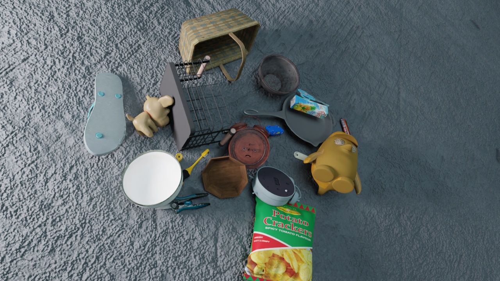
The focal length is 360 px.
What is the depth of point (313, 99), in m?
1.218
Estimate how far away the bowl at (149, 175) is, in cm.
91.6
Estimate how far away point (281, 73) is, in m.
1.164
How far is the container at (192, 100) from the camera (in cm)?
99.9
